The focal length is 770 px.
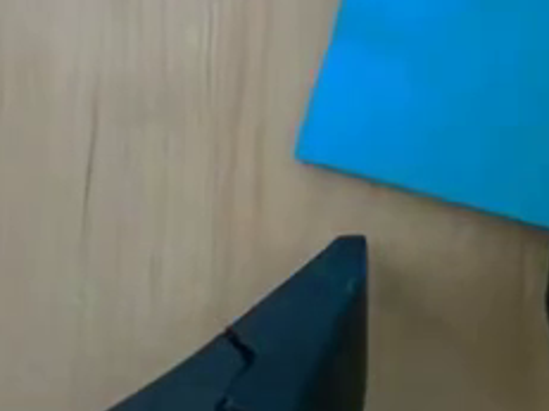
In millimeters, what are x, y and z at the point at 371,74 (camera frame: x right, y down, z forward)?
(14, -19, 110)

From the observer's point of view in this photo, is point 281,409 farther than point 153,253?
No

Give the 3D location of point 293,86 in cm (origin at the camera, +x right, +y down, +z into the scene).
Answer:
(0.3, -1.8, 11.7)

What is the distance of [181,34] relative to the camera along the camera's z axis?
0.12m

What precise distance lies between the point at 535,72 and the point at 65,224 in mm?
75

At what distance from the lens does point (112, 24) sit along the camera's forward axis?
127mm

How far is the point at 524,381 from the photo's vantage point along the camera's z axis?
106mm

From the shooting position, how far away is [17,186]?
0.13m

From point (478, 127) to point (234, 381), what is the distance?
56mm

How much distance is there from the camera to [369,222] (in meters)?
0.11

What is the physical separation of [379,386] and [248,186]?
0.114ft

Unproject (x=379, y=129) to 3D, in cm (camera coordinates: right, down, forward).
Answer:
(1.5, -1.1, 11.0)

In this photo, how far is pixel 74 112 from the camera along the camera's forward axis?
0.13m

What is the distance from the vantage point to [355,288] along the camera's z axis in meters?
0.09

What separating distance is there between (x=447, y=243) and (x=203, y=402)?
2.16 inches

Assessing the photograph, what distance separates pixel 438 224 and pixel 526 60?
27 millimetres

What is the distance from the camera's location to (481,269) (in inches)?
4.25

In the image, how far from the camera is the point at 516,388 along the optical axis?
0.11 metres

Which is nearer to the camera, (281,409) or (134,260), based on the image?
(281,409)
